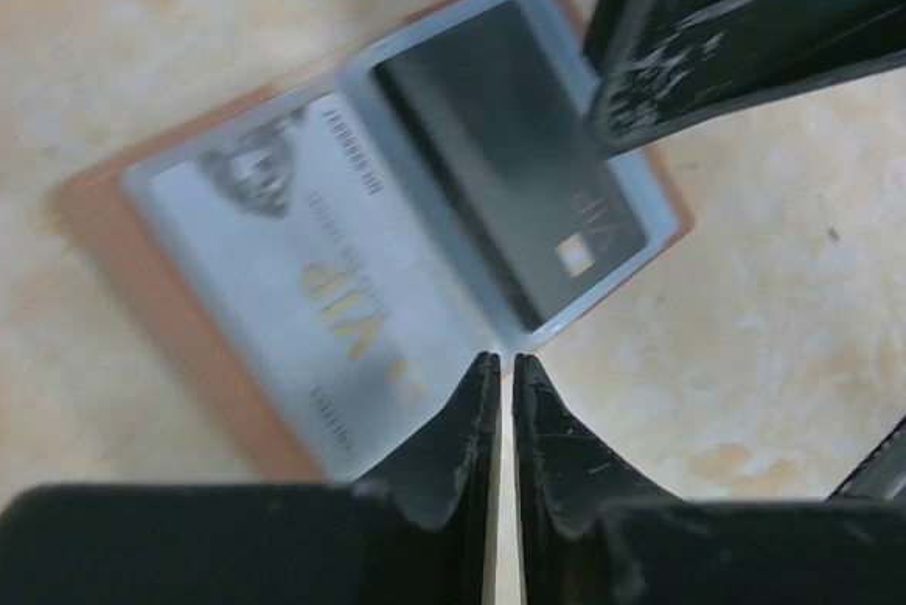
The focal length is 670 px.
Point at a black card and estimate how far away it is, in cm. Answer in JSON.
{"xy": [474, 90], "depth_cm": 19.3}
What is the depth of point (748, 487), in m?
0.24
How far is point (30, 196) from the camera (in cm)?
15.4
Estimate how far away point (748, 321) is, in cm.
24.8
